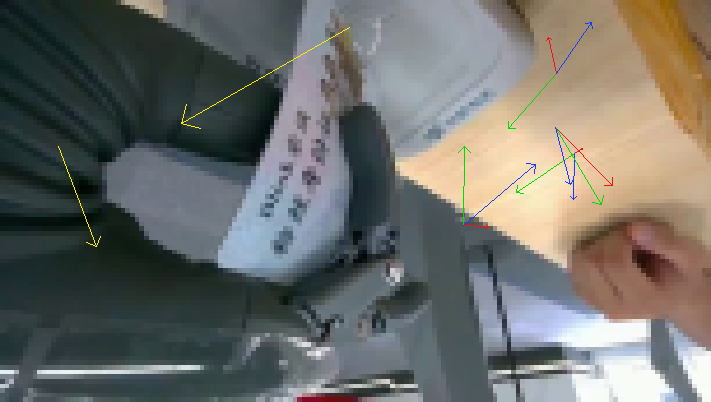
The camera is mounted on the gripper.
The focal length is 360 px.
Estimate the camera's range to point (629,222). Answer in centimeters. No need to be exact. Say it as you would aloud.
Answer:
Thirty-four centimetres.
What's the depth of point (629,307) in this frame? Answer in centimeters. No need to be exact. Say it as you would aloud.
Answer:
Thirty-four centimetres.
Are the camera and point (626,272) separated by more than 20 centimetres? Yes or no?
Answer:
Yes.
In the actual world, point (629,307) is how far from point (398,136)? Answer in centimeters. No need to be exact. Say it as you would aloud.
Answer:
Thirty-three centimetres.
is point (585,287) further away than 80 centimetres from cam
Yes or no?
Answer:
No.
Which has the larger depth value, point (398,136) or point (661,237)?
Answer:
Point (661,237).
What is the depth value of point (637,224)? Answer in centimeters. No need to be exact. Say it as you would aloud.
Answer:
Thirty-two centimetres.
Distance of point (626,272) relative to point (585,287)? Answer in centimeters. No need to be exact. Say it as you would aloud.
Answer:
Five centimetres.
